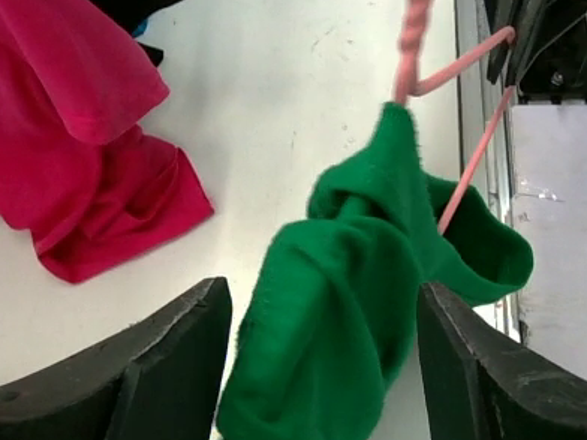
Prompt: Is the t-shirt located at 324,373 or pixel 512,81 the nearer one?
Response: the t-shirt located at 324,373

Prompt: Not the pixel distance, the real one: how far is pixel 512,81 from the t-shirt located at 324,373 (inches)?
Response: 6.9in

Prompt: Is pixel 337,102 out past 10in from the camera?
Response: yep

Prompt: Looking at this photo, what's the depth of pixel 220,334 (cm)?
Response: 14.8cm

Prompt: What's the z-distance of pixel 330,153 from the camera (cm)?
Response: 55.3cm

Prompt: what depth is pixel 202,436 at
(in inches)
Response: 5.1in

